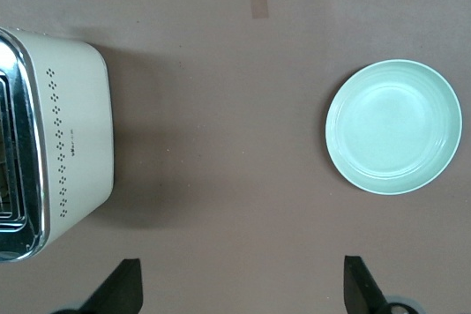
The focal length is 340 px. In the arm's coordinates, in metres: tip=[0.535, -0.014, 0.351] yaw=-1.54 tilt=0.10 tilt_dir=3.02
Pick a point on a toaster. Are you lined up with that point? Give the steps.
Toaster: pixel (47, 121)
Where the gripper would land: (263, 132)
Offset right in the picture ≈ -0.220 m
Offset up in the picture ≈ 0.046 m
Picture right, in the arm's axes = (cos(yaw), sin(yaw)) = (cos(-1.54), sin(-1.54)) = (0.031, -1.000)
Picture up, in the arm's axes = (-sin(yaw), cos(yaw)) = (1.000, 0.031)
Move = offset right · picture right + offset up · picture up = -0.220 · (0.031, -1.000) + 0.046 · (1.000, 0.031) = (0.039, 0.221) m
Goal = tip + move = (0.535, -0.014) + (0.039, 0.221) = (0.574, 0.207) m
Distance to move = √(0.039² + 0.221²) = 0.224 m
Lined up (within 0.02 m)? 0.224 ≥ 0.02, so no
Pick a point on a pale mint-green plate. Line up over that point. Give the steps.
Pale mint-green plate: pixel (393, 118)
Where the gripper would land: (263, 132)
Offset right in the picture ≈ 0.195 m
Offset up in the picture ≈ 0.020 m
Picture right, in the arm's axes = (cos(yaw), sin(yaw)) = (cos(-1.54), sin(-1.54)) = (0.031, -1.000)
Picture up, in the arm's axes = (-sin(yaw), cos(yaw)) = (1.000, 0.031)
Move = offset right · picture right + offset up · picture up = 0.195 · (0.031, -1.000) + 0.020 · (1.000, 0.031) = (0.026, -0.194) m
Goal = tip + move = (0.535, -0.014) + (0.026, -0.194) = (0.561, -0.208) m
Distance to move = √(0.026² + (-0.194)²) = 0.196 m
Lined up already (within 0.02 m)? 0.196 ≥ 0.02, so no
